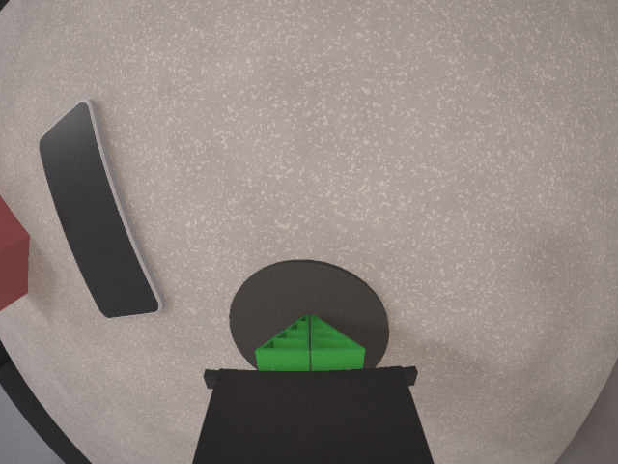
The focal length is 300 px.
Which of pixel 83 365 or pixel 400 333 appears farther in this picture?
pixel 83 365

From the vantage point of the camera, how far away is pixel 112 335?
222mm

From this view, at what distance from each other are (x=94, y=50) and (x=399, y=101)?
202mm

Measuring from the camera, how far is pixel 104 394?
266mm

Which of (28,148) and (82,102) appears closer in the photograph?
(82,102)

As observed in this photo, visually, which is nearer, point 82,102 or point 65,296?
point 82,102

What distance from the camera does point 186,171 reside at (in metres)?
0.16

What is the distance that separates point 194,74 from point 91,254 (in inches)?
5.90

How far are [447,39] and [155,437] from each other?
461mm

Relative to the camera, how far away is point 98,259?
0.607ft

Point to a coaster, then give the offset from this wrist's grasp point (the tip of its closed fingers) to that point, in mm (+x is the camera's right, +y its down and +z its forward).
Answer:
(309, 296), offset (0, -20, -6)

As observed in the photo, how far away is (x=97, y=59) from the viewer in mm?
146

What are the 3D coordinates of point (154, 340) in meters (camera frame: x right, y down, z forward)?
(-0.125, 0.088, 0.212)

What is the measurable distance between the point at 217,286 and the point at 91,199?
0.359ft

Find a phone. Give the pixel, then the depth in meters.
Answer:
(97, 216), 0.173 meters

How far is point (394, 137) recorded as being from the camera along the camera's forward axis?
14.1cm

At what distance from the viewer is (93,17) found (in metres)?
0.14

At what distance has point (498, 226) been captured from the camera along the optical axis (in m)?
0.15

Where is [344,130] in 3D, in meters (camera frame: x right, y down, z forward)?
(0.017, -0.051, 0.144)
